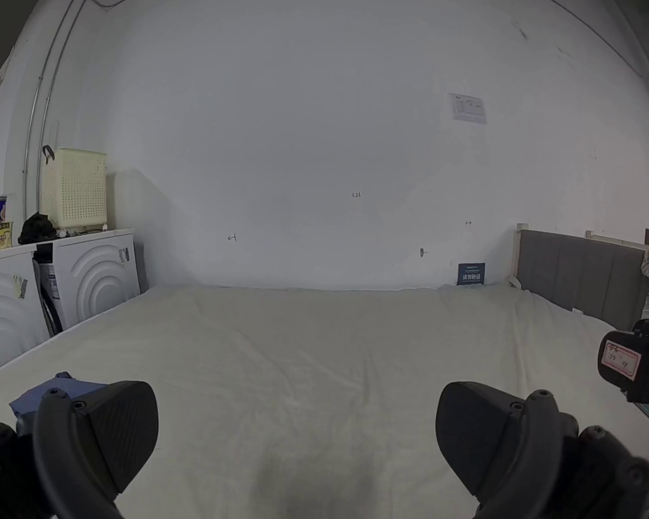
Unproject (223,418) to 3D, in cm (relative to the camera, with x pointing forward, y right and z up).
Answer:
(36.8, -17.5, -29.2)

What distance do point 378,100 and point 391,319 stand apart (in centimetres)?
105.7

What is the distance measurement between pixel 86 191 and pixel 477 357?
1884 millimetres

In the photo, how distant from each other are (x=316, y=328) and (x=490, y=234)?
3.602 ft

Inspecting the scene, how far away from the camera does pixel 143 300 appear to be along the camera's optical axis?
89.4cm

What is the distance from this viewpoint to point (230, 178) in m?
1.196

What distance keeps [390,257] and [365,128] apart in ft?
2.166

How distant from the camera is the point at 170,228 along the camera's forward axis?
4.108ft

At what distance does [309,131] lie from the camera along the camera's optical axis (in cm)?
114.6

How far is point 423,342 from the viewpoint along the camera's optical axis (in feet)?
2.161

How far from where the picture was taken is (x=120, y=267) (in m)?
1.020

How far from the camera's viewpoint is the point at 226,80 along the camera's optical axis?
109.6 centimetres

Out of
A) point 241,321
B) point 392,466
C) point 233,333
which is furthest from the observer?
point 241,321

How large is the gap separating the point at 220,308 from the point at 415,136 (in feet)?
3.979

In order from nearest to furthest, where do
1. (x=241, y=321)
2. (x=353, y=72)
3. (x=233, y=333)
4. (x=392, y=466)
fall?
1. (x=392, y=466)
2. (x=233, y=333)
3. (x=241, y=321)
4. (x=353, y=72)

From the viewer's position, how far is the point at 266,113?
1.133 m

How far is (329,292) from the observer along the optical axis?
1136mm

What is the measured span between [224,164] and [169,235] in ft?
1.740

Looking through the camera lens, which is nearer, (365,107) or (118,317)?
(118,317)

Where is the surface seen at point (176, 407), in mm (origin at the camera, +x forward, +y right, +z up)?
(371, -279, -291)

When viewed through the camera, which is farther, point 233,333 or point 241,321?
point 241,321

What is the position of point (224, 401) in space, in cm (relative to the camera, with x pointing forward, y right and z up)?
(41.3, -19.0, -28.2)

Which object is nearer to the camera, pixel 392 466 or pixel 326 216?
pixel 392 466
